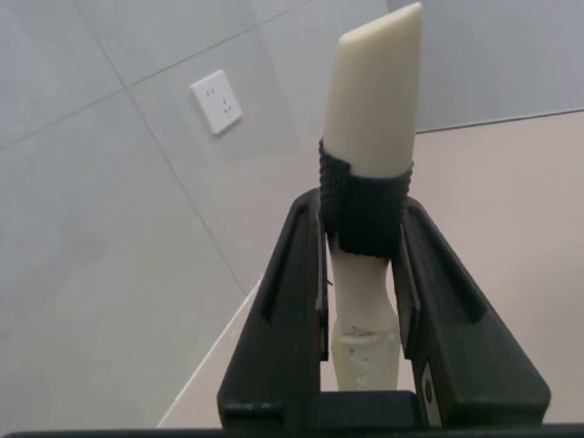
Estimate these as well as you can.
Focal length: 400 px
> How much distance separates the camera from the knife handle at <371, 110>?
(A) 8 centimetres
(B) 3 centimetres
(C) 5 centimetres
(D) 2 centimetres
A
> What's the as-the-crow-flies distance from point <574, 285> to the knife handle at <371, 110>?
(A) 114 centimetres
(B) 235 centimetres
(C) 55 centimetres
C
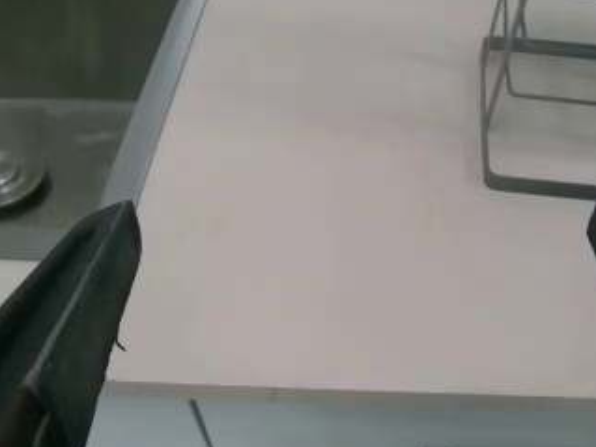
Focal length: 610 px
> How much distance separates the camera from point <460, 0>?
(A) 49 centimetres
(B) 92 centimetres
A
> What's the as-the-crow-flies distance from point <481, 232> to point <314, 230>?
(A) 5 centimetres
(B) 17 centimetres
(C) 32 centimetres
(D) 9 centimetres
D
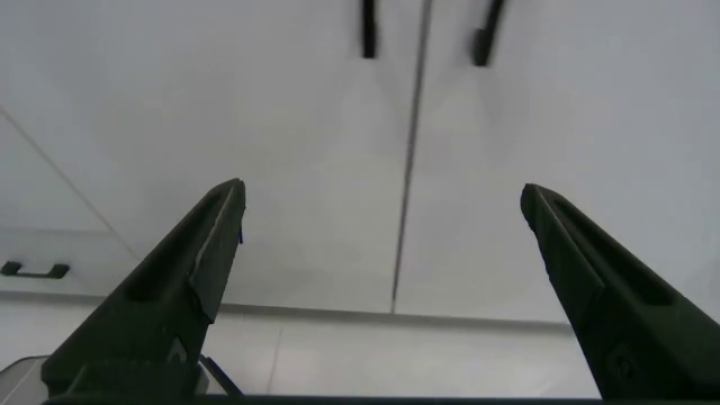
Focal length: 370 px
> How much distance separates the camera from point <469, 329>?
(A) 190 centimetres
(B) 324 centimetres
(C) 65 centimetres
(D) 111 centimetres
C
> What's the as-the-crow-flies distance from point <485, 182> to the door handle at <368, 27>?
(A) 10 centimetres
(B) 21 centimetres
B
